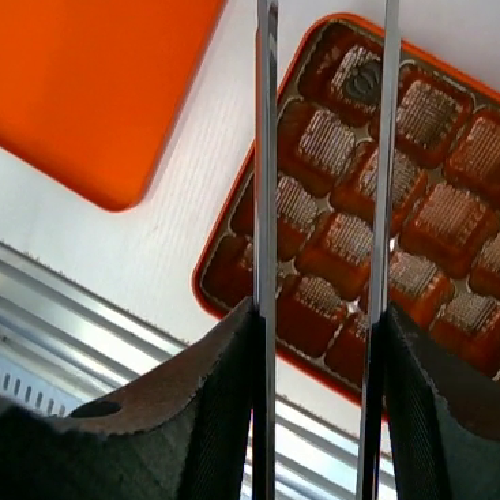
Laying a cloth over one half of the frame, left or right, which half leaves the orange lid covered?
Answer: left
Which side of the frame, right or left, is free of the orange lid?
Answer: right
